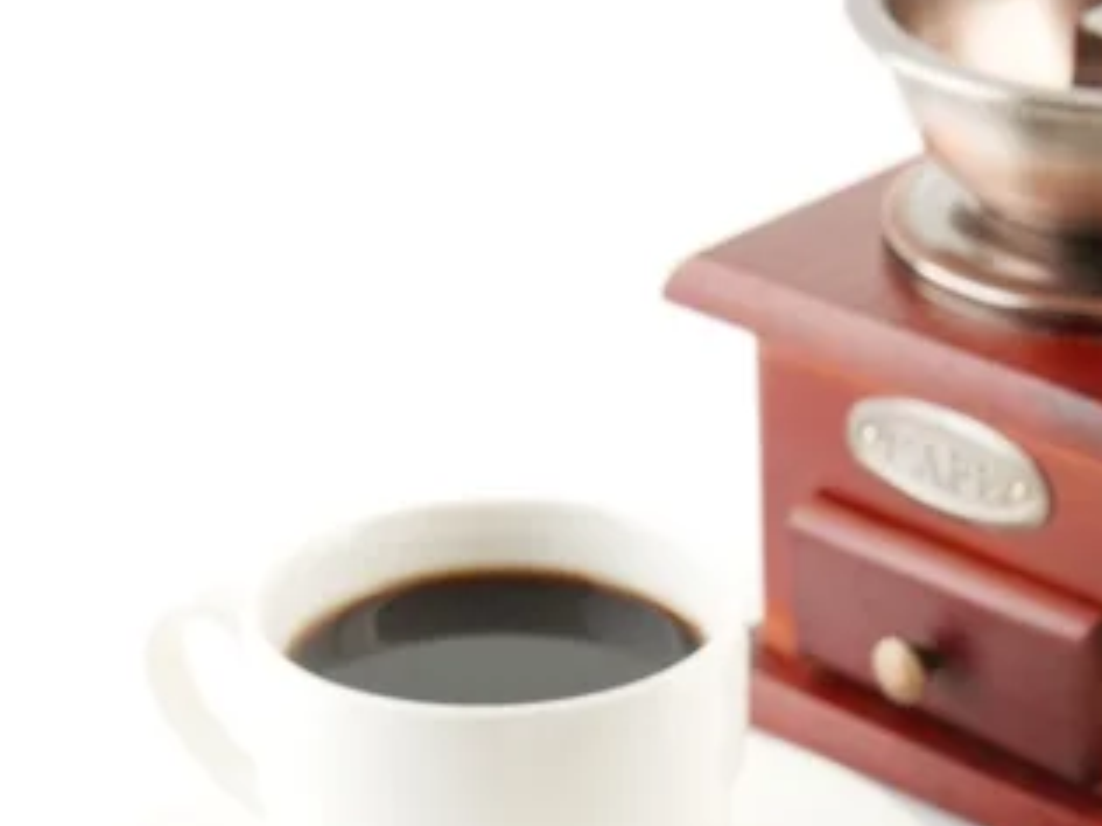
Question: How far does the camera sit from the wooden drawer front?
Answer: 877 mm.

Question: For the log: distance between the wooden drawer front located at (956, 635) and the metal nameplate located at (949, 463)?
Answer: 31 mm.

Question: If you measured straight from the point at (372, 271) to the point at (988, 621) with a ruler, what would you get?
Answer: 298 mm.

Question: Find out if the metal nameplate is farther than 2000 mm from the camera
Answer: No.

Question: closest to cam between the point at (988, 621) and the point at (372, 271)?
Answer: The point at (988, 621).

